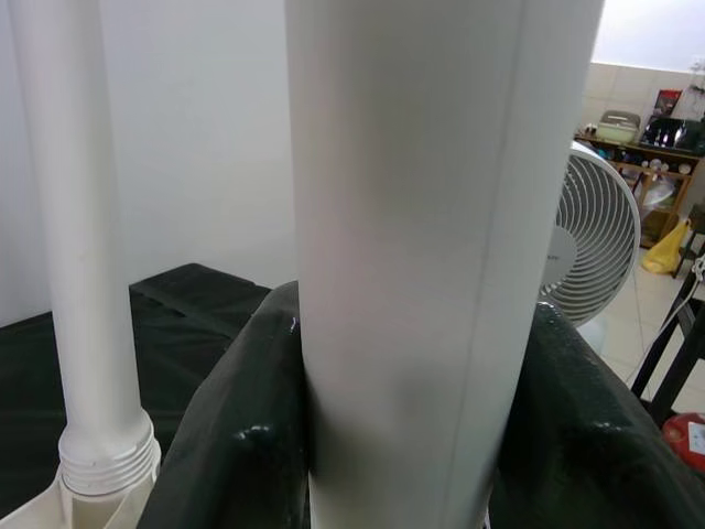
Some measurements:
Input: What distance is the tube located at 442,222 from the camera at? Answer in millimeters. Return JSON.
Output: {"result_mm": 51}
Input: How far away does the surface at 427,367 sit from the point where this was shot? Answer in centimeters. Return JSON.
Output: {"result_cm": 5.5}
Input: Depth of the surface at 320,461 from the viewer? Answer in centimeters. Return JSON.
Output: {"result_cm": 6.8}
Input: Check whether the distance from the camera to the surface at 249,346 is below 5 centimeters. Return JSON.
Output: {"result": false}
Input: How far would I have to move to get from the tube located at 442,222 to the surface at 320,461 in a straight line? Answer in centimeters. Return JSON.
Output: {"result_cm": 4.2}
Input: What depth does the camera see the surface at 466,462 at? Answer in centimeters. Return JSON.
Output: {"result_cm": 6.3}
